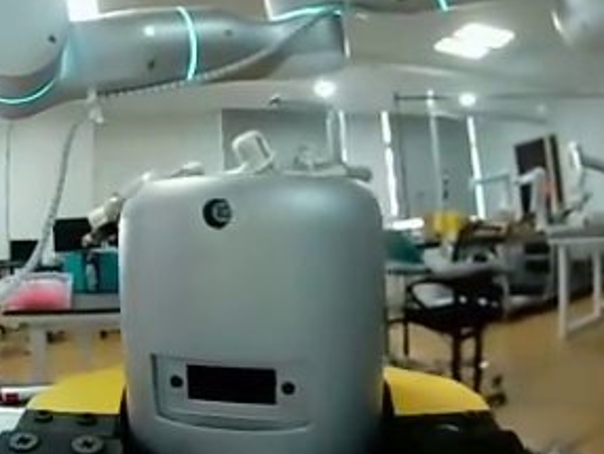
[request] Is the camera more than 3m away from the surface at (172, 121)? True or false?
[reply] true
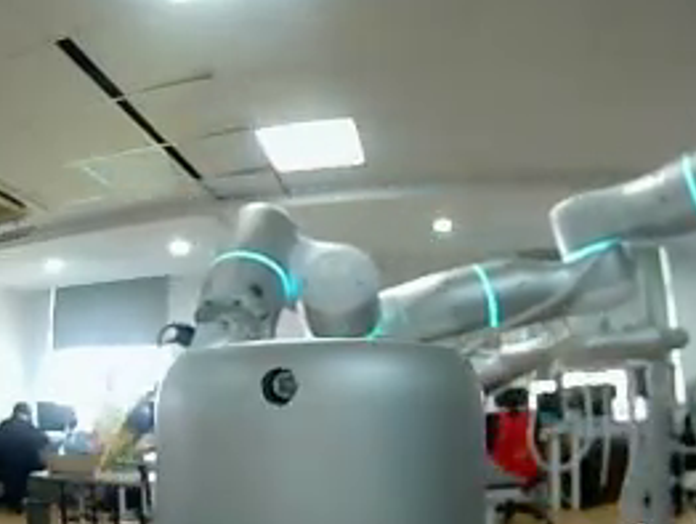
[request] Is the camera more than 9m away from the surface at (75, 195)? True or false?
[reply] false
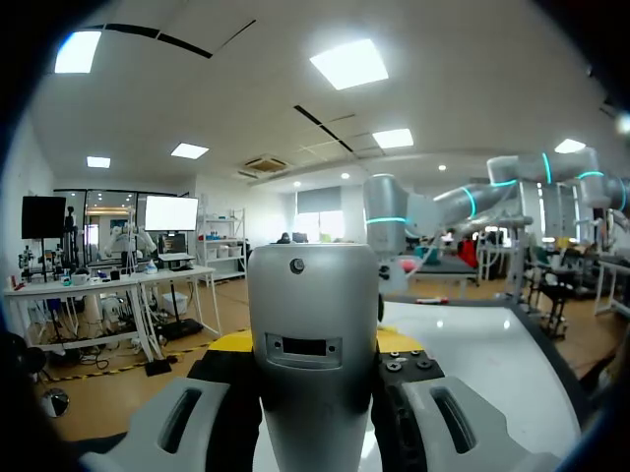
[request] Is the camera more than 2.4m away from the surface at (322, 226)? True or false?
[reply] true
